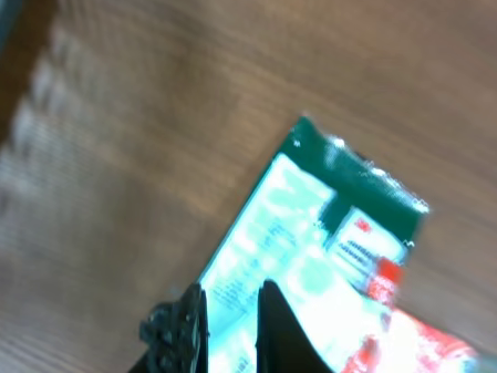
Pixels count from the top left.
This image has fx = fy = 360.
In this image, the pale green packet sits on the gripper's right.
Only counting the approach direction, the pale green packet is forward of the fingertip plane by 166 millimeters.
